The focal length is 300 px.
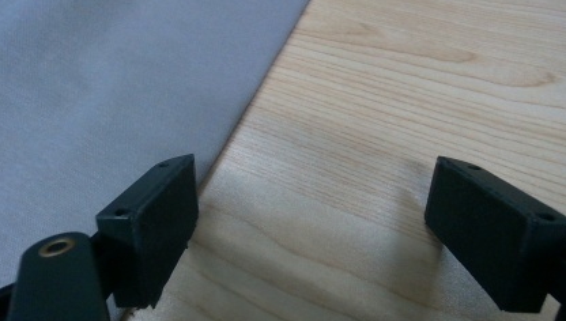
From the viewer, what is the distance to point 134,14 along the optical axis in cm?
15.2

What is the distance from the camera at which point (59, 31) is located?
14.5 cm

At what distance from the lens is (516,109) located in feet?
0.40

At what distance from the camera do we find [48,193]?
10.8 centimetres

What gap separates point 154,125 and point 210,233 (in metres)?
0.05

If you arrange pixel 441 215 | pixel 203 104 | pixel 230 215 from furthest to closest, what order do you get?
pixel 203 104, pixel 230 215, pixel 441 215

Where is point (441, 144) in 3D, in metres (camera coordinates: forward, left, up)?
(0.116, -0.062, 0.006)

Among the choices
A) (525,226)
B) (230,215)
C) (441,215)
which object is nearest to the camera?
(525,226)

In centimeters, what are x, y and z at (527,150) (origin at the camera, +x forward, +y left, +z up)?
(11.4, -9.5, 0.4)

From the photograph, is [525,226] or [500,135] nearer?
[525,226]

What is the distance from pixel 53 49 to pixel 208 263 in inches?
5.10

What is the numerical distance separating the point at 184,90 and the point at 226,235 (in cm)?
6.8

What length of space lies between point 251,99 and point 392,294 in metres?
0.09

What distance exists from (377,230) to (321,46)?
89 mm

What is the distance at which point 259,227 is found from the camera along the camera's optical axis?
0.10 metres

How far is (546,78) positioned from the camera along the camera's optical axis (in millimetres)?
130

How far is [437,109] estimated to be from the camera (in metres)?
0.12

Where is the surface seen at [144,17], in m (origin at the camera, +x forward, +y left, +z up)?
(0.151, 0.071, 0.074)

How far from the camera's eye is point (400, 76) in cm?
13.2

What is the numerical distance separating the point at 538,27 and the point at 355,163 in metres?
0.12

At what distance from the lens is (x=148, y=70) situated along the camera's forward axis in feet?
0.44

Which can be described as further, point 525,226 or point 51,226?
point 51,226

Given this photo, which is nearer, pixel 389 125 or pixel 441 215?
pixel 441 215
